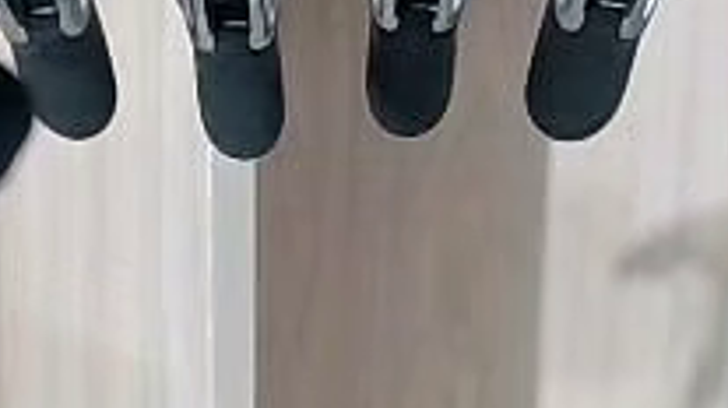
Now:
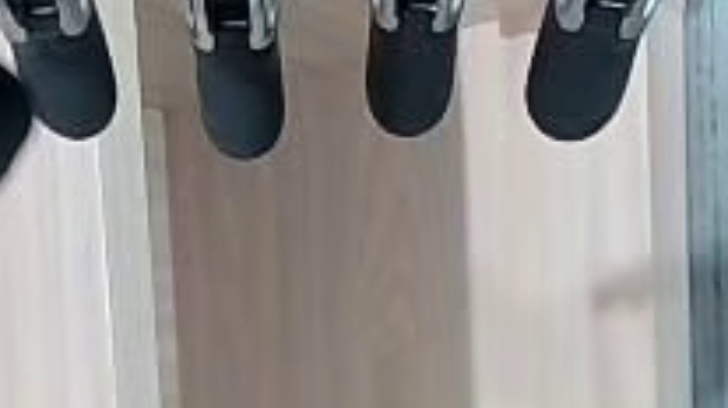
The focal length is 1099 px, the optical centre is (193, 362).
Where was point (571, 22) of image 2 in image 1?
on the gripper
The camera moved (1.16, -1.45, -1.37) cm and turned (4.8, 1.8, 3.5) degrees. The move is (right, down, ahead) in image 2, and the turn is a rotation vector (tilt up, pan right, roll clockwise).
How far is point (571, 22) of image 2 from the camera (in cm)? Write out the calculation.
In image 1: it moves with the camera, so can't triangulate
Depth by eye ≈ 15.3 cm
